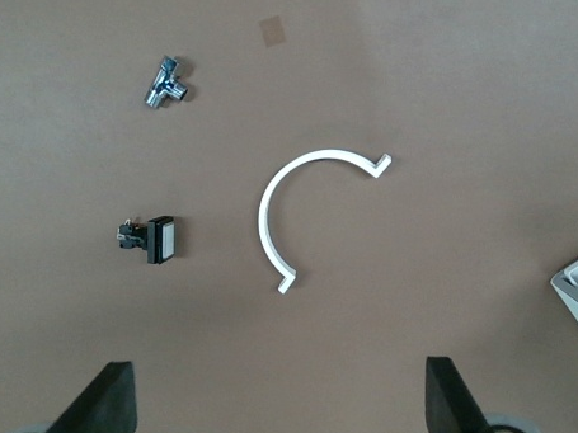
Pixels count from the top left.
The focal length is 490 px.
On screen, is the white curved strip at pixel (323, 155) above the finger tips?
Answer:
yes
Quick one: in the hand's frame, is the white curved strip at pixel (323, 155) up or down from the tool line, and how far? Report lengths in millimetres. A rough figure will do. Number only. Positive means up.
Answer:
59
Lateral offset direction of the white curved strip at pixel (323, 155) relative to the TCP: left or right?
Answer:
right
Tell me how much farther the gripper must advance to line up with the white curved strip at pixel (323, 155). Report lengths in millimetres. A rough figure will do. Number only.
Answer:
398
